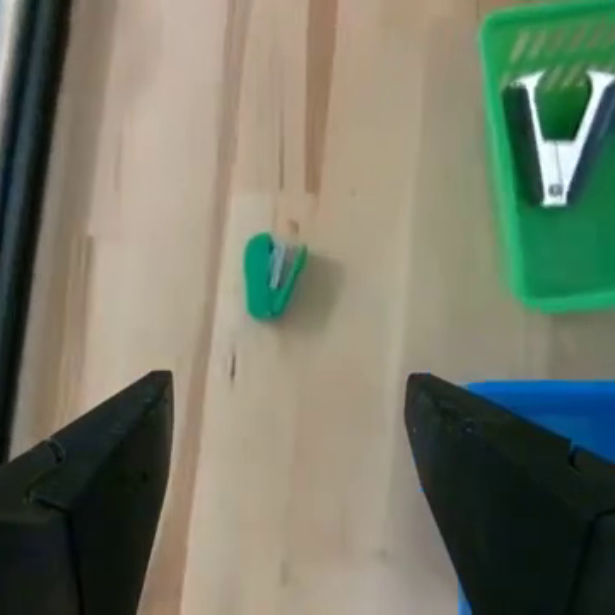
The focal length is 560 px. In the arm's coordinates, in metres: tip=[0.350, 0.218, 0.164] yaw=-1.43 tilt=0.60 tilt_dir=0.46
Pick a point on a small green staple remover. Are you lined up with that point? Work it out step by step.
Small green staple remover: at (274, 275)
Going straight down, the gripper lands at: (336, 422)
Offset right in the image: about -0.024 m
Offset up in the image: about 0.065 m
Image right, in the arm's axes = (cos(yaw), sin(yaw)) = (cos(-1.43), sin(-1.43)) = (0.140, -0.990)
Image up, in the arm's axes = (-sin(yaw), cos(yaw)) = (0.990, 0.140)
Move = offset right * image right + offset up * image up = -0.024 * (0.140, -0.990) + 0.065 * (0.990, 0.140) = (0.061, 0.033) m
New position = tip + move = (0.350, 0.218) + (0.061, 0.033) = (0.411, 0.251) m
Length of the move = sqrt(0.061^2 + 0.033^2) = 0.069 m
Lined up (within 0.02 m)? 0.069 >= 0.02, so no
